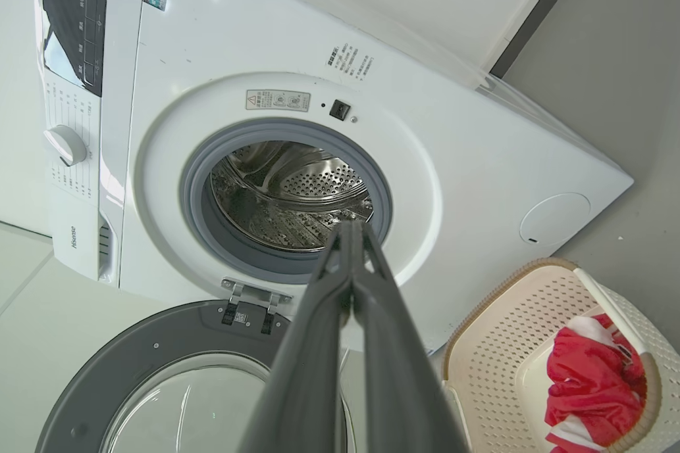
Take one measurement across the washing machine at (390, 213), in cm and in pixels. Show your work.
Real span ≈ 89.8 cm
Edges: (50, 215), (599, 212)
Span in pixels = sqrt((599 - 50)^2 + (215 - 212)^2) = 549 px
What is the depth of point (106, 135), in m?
0.43
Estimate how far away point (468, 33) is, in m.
0.86
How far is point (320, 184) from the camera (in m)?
0.90
